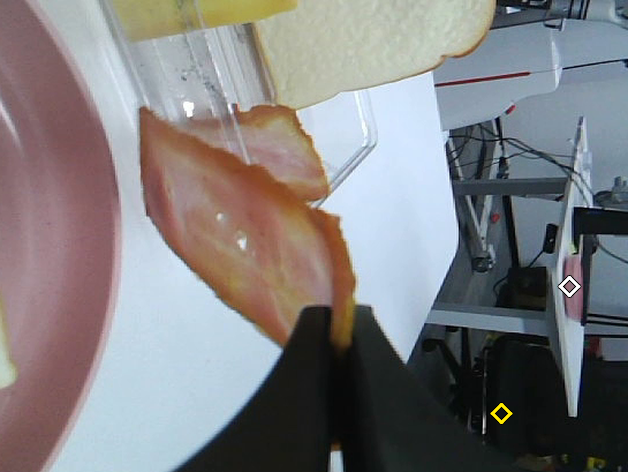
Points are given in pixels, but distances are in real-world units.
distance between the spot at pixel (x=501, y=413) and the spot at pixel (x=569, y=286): 0.9 m
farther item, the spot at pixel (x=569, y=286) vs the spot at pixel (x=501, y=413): The spot at pixel (x=501, y=413)
